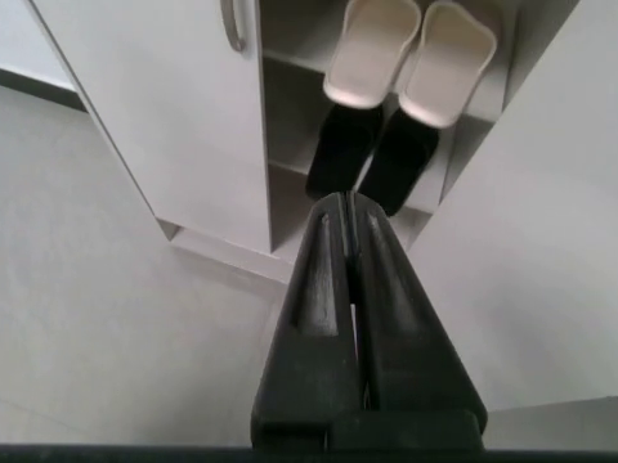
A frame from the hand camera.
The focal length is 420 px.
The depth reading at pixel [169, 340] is 40in.
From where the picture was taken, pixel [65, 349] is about 39in away.
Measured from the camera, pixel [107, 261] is 43in away.
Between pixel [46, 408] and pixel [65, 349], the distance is 5in.
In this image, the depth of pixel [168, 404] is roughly 38in.
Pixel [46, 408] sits 38in from the camera.
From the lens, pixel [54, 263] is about 43in away.
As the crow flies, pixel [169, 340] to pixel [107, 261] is 11in.
